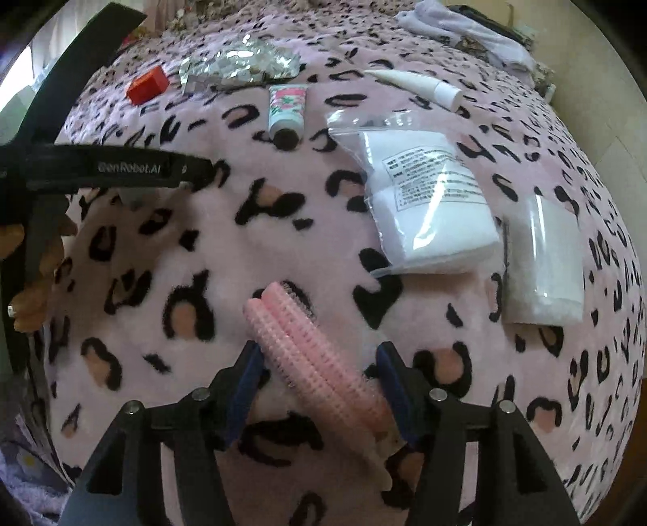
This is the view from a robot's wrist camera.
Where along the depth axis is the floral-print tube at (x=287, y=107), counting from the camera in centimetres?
About 15.0 centimeters
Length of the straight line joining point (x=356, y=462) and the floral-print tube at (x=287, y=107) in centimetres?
About 22.1 centimeters
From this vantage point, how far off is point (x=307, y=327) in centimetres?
About 10.5 centimeters
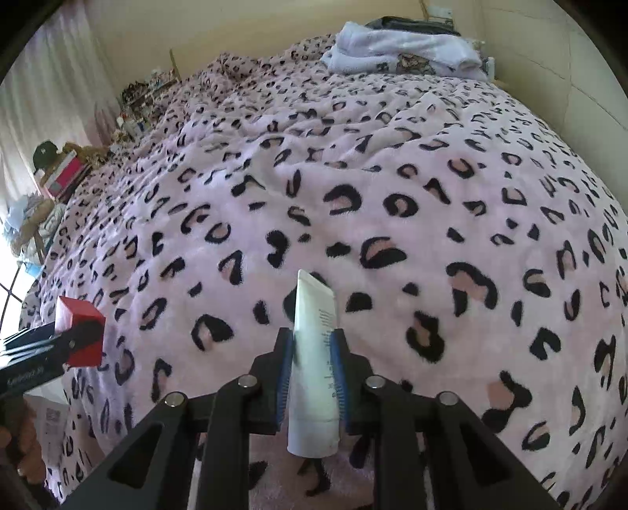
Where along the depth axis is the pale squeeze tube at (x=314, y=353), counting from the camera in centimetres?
About 10.5 centimeters
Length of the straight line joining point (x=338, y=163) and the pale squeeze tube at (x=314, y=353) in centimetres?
About 20.3 centimeters
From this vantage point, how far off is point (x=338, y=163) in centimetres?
About 23.7 centimeters
